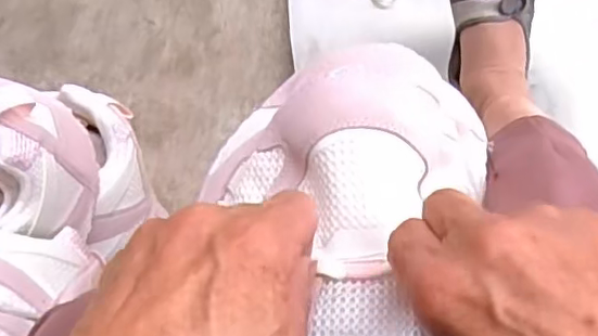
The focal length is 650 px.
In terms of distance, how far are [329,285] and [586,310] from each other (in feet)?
0.371

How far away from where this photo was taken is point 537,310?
0.630 feet

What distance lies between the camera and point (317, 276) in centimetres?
27.7

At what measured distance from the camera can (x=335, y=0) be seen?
0.803 metres

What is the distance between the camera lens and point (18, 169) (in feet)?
1.384

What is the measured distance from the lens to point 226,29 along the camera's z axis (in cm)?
81.5

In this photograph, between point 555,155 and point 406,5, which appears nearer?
point 555,155

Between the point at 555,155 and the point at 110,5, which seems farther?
the point at 110,5

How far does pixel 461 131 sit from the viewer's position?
0.452m

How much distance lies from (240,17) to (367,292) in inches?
23.84

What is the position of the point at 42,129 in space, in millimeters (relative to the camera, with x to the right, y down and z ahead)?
(-167, -25, 442)

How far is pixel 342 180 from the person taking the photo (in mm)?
284

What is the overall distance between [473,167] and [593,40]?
0.440m

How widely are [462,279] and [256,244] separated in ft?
0.222

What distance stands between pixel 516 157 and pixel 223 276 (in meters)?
0.294

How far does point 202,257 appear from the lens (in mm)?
211

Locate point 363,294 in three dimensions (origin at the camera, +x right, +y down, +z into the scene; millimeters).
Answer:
(28, 53, 272)

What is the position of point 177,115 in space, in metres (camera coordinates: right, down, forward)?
(-0.140, -0.061, 0.777)

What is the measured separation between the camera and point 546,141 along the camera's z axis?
0.444 metres

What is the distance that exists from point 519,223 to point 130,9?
718mm
